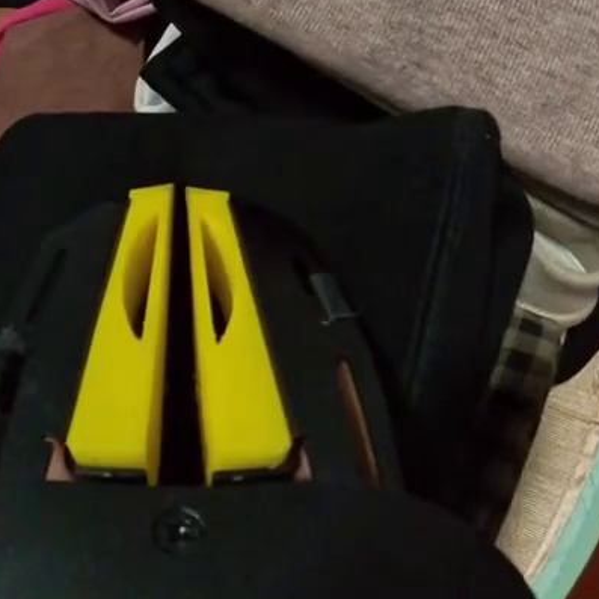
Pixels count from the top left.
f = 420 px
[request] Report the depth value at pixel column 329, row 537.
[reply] 5.5 centimetres
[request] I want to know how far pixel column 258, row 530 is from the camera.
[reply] 5.3 centimetres
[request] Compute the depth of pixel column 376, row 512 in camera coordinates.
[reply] 5.9 centimetres
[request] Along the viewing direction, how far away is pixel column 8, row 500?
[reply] 4.6 centimetres
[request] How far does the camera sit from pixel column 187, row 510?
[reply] 5.3 centimetres
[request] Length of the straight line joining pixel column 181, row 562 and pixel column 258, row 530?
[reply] 1.1 centimetres
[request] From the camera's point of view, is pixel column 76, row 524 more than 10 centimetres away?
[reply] Nope
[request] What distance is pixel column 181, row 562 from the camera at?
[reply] 4.8 centimetres
